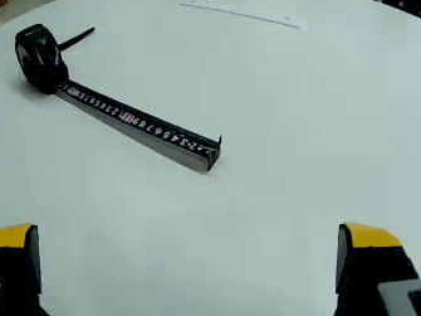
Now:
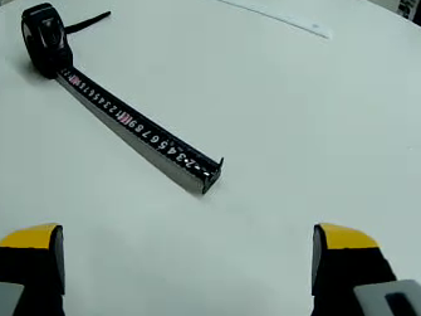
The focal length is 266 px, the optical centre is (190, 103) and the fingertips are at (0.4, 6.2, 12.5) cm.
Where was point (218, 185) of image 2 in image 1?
[220, 161]
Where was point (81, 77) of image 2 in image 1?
[79, 88]
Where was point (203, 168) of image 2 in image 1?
[205, 148]
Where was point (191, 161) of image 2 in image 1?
[194, 144]
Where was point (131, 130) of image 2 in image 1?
[135, 126]
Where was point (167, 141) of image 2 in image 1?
[169, 131]
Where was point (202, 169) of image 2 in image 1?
[205, 149]
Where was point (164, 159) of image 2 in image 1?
[169, 146]
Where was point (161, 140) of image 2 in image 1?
[164, 131]
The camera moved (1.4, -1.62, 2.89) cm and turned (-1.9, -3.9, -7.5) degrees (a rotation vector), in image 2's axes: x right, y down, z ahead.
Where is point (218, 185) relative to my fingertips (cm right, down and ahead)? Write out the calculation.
In image 1: (220, 161)
Lens distortion: small
Corrected for the turn = (220, 161) rotated by (1.9, 3.9, 7.5) degrees = (231, 157)
Shift in y = 157 - 185 = -28 px
Pixels from centre = 157 - 103 = 54 px
Depth = (focal length · move down - pixels from centre · move ahead) / shift = (266 · (-1.62) - 54 · 2.89) / (-28) = (-430.92 - 156.06) / (-28) = -586.98 / (-28) = 21.0 cm
Right of the camera ≈ 2.2 cm
Down from the camera ≈ 6.7 cm
Offset = (right, down, depth) - fingertips = (2.2, 6.7, 21.0) - (0.4, 6.2, 12.5) = (1.8, 0.5, 8.5) cm
Is that point where the fingertips would close? no
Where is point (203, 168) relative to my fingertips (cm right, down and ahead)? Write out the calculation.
In image 1: (205, 148)
Lens distortion: small
Corrected for the turn = (205, 148) rotated by (1.9, 3.9, 7.5) degrees = (218, 142)
Shift in y = 142 - 168 = -26 px
Pixels from centre = 142 - 103 = 39 px
Depth = (focal length · move down - pixels from centre · move ahead) / shift = (266 · (-1.62) - 39 · 2.89) / (-26) = (-430.92 - 112.71) / (-26) = -543.63 / (-26) = 20.9 cm
Right of the camera = (x - centre x) · depth / focal length = (203 - 190) · 20.9 / 266 = 1.0 cm
Down from the camera = (y - centre y) · depth / focal length = (168 - 103) · 20.9 / 266 = 5.1 cm
Offset = (right, down, depth) - fingertips = (1.0, 5.1, 20.9) - (0.4, 6.2, 12.5) = (0.6, -1.1, 8.4) cm
Is that point where the fingertips would close? no
